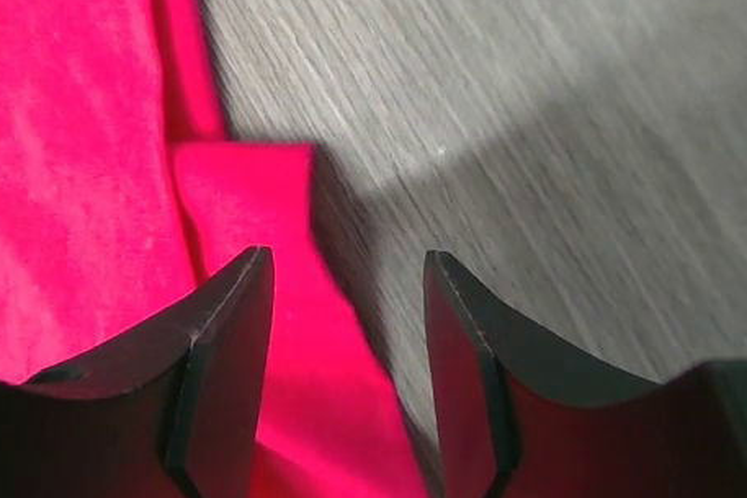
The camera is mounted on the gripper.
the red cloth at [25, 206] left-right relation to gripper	left
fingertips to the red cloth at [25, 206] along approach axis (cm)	4
